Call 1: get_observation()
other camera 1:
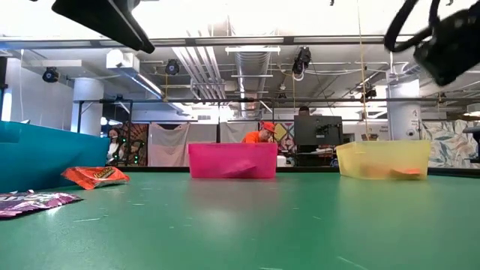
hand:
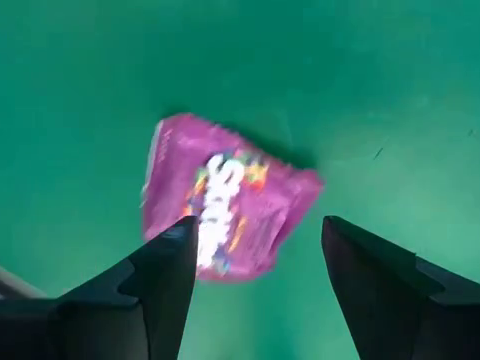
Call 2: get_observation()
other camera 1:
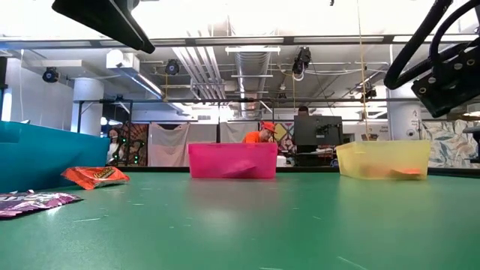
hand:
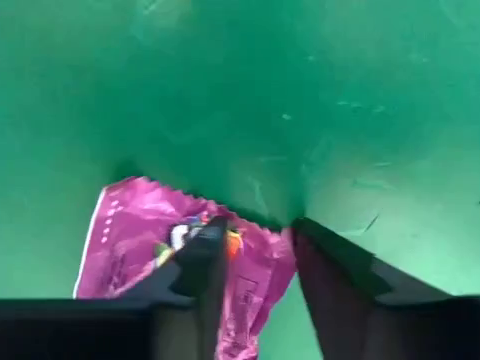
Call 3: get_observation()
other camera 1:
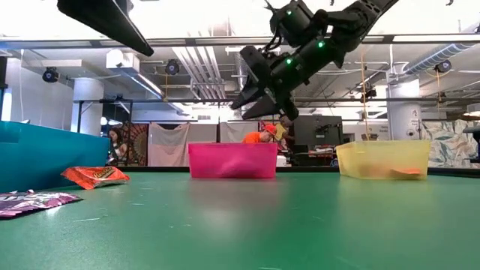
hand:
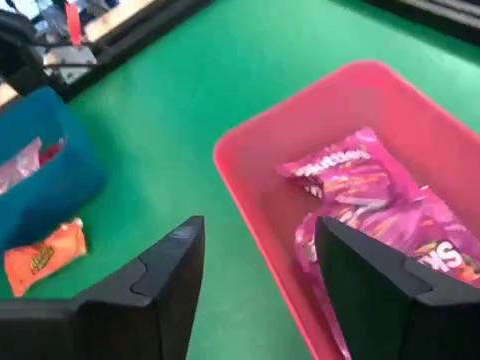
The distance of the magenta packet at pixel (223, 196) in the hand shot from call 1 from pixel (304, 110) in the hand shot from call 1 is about 4.7 centimeters.
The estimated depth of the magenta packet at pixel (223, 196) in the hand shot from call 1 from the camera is 13.3 centimeters.
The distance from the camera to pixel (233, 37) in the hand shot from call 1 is 11.7 centimeters.
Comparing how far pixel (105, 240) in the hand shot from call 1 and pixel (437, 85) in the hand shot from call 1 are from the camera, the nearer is pixel (437, 85) in the hand shot from call 1.
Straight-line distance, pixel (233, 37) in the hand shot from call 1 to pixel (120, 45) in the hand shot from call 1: 4.4 centimeters.
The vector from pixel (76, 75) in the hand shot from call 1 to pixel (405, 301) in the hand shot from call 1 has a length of 13.6 centimeters.
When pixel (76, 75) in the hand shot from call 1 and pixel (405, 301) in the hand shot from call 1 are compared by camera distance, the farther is pixel (76, 75) in the hand shot from call 1.
